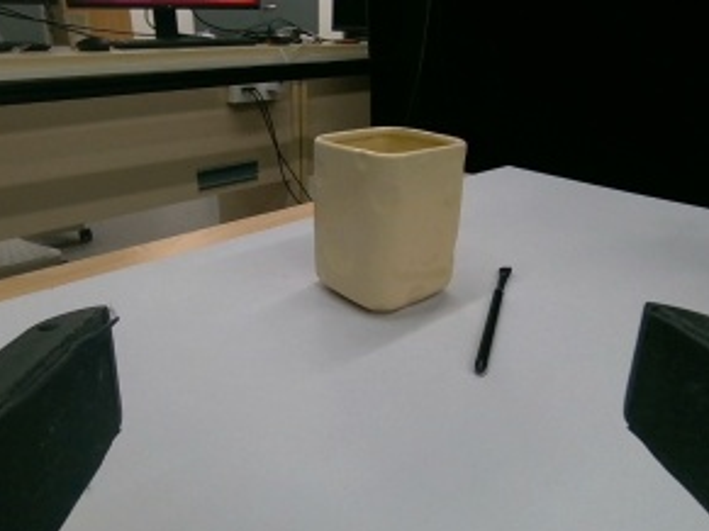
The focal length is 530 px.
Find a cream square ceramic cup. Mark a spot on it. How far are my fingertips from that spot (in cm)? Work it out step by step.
Where the fingertips would meet: at (360, 327), depth ≈ 11.4 cm
Cream square ceramic cup: at (388, 169), depth ≈ 30.9 cm
Ahead = object depth − fingertip depth = 30.9 − 11.4 = 19.5 cm
Right of the fingertips ≈ 3.3 cm
Down from the fingertips ≈ -8.0 cm
Distance = √(ahead² + right² + down²) = √(19.5² + 3.3² + (-8.0)²) = 21.3 cm
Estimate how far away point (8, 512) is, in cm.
6.2
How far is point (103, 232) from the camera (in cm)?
218.3
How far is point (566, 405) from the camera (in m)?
0.27
